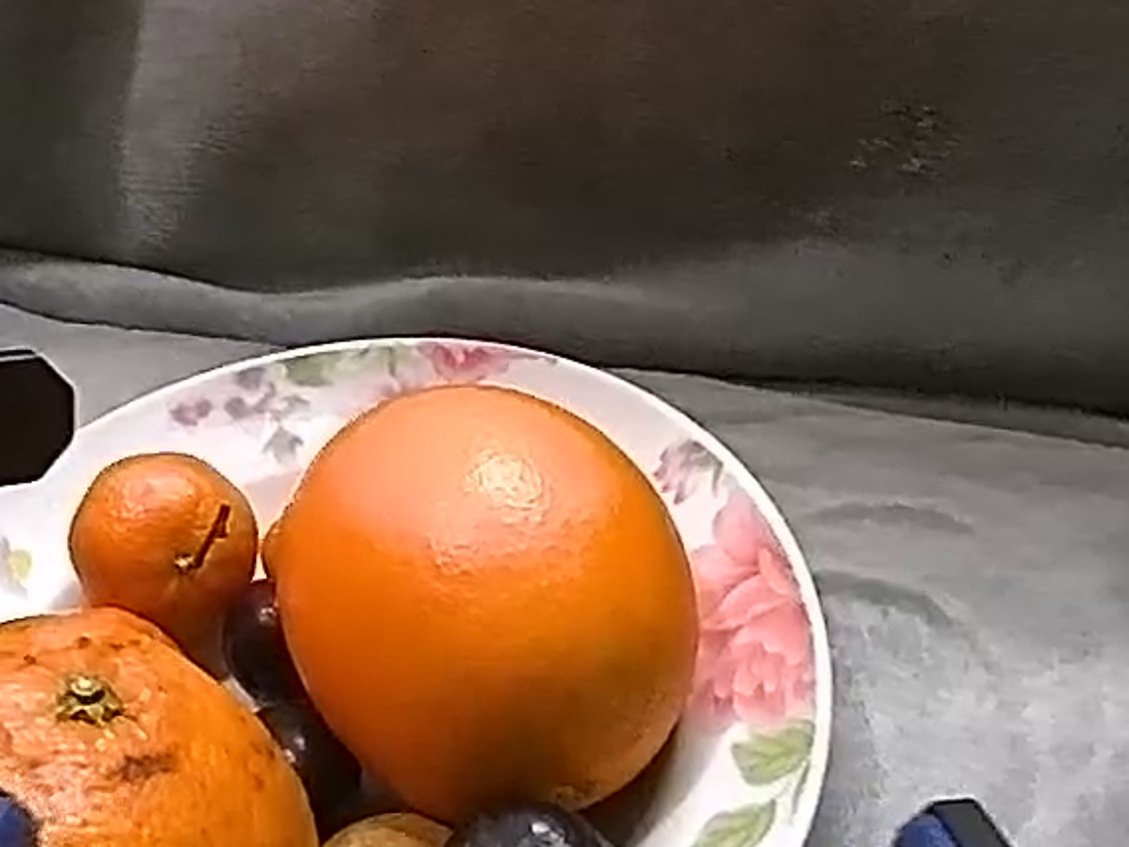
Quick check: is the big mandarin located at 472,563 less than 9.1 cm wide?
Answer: Yes
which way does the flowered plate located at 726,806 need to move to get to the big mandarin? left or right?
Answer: left
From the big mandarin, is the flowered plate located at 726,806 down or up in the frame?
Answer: down
